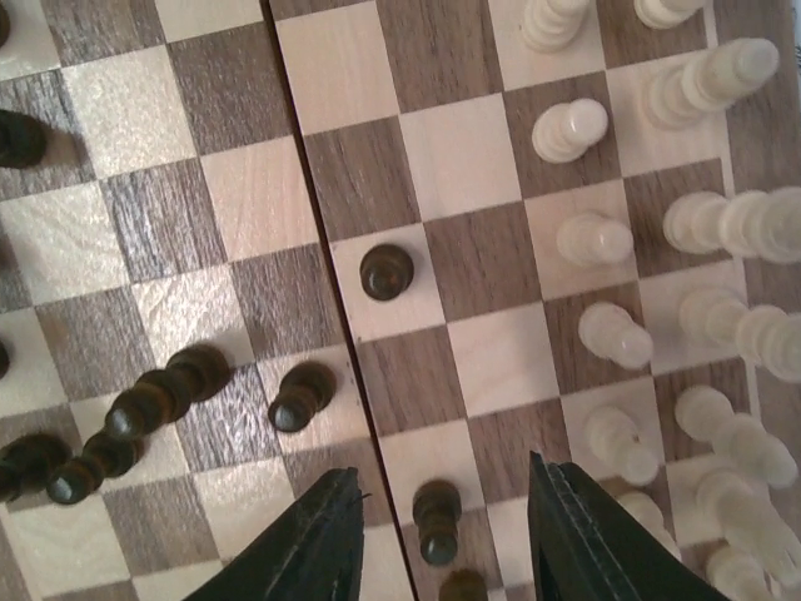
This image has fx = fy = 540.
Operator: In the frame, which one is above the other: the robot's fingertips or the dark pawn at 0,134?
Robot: the dark pawn at 0,134
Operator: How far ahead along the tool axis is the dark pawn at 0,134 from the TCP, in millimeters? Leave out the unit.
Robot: 67
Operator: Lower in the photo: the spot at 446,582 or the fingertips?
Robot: the spot at 446,582
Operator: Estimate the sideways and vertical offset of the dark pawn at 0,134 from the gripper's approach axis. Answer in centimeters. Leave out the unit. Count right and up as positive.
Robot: -11.8, 5.3
